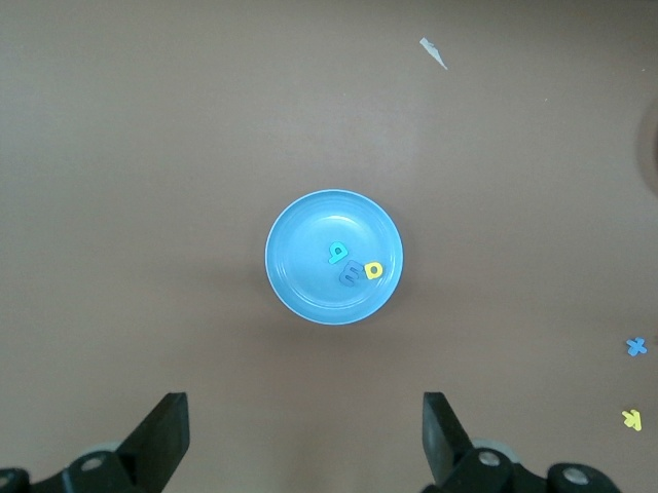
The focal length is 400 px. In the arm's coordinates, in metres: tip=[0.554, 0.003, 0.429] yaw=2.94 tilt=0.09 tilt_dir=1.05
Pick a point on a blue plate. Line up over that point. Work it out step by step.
Blue plate: pixel (334, 243)
Where the gripper would land: (333, 243)
Gap right in the picture ≈ 0.001 m
Gap up in the picture ≈ -0.001 m
Picture right, in the arm's axes = (cos(yaw), sin(yaw)) = (cos(2.94), sin(2.94)) = (-0.980, 0.200)
Picture up, in the arm's axes = (-sin(yaw), cos(yaw)) = (-0.200, -0.980)
Move = gap right × picture right + gap up × picture up = 0.001 × (-0.980, 0.200) + (-0.001) × (-0.200, -0.980) = (-0.001, 0.001) m
New position = tip + move = (0.554, 0.003) + (-0.001, 0.001) = (0.553, 0.004) m
Length of the move = √((-0.001)² + 0.001²) = 0.001 m
Lined up to begin with (within 0.02 m)? 0.001 < 0.02, so yes
